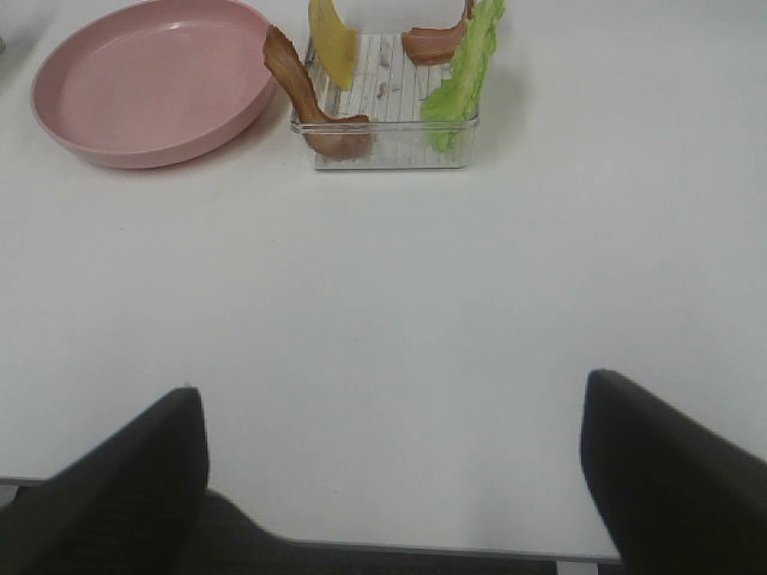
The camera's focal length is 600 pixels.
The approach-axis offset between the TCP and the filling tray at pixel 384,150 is 32.4 cm.
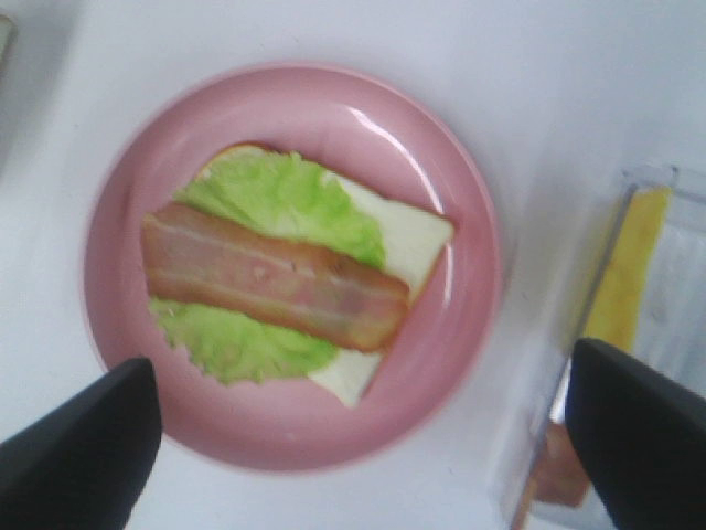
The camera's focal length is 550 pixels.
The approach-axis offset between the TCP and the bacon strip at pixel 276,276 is 14.2 cm.
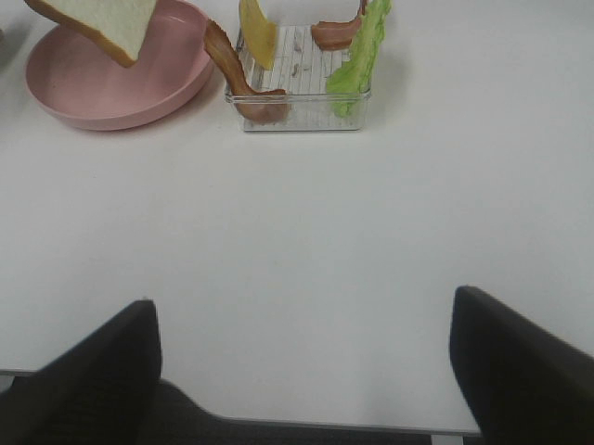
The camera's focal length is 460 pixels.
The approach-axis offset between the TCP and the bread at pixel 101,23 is 32.3 cm.
